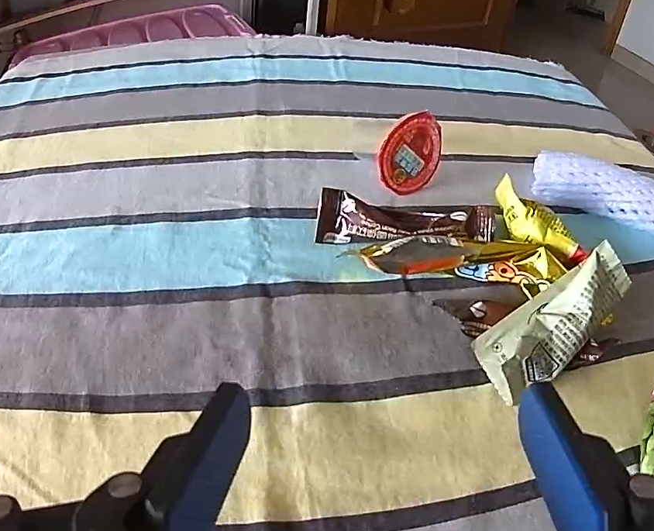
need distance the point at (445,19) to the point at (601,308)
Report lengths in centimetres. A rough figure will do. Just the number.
144
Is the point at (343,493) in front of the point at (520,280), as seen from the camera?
yes
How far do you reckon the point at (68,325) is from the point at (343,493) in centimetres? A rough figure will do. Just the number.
13
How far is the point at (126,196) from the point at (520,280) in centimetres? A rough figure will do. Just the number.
21
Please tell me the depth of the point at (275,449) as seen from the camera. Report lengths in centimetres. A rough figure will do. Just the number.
16
